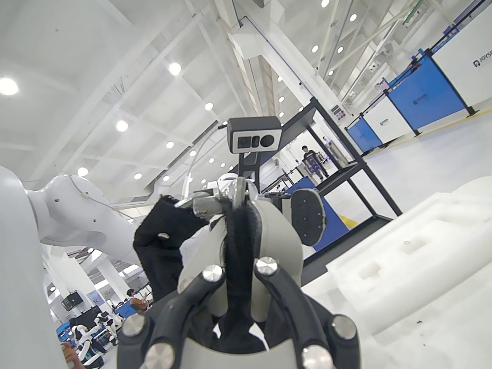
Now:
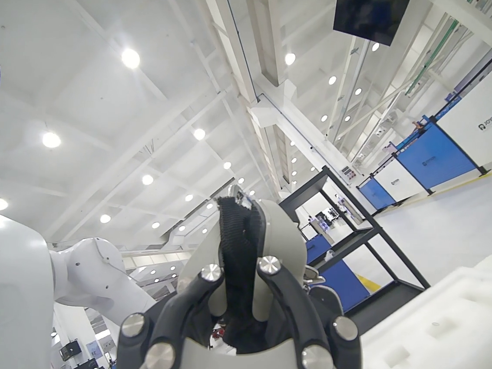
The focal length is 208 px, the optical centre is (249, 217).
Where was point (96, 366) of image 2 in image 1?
[99, 312]
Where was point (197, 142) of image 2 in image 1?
[173, 78]
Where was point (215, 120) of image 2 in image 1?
[191, 50]
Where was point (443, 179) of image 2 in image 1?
[431, 119]
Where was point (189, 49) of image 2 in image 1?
out of view
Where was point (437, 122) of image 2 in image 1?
[432, 56]
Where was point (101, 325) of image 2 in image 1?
[98, 276]
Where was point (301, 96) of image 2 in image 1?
[289, 20]
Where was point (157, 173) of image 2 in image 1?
[131, 118]
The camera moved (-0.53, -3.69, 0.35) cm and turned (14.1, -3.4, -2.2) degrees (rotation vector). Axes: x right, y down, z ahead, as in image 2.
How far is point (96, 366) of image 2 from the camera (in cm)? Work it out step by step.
In image 1: (99, 312)
Lens distortion: too large to triangulate
Depth by eye ≈ 384.3 cm
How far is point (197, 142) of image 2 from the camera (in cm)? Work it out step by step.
In image 1: (173, 78)
Lens distortion: too large to triangulate
Depth by eye ≈ 465.2 cm
